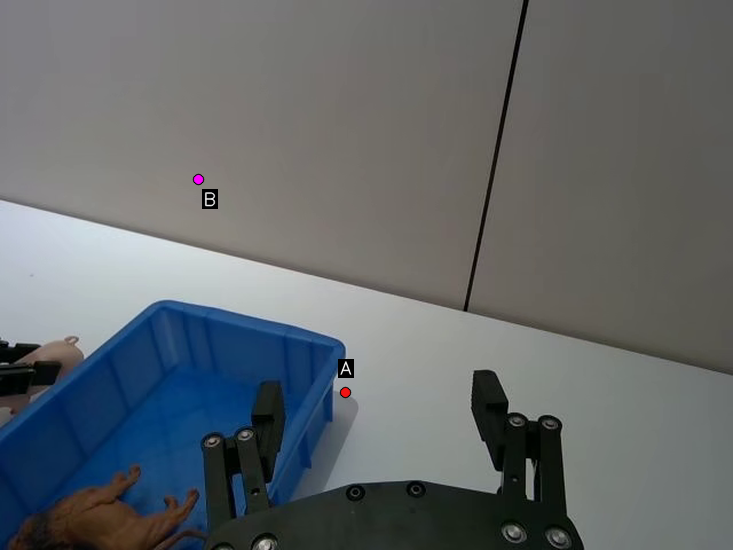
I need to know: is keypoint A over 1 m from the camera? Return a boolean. False
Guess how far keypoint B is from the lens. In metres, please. 0.570 m.
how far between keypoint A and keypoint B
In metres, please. 0.339 m.
